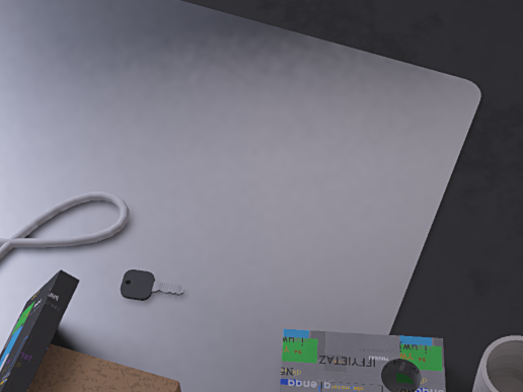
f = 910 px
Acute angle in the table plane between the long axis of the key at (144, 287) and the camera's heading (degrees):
80°
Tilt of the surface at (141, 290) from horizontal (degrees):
0°
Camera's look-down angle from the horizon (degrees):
54°
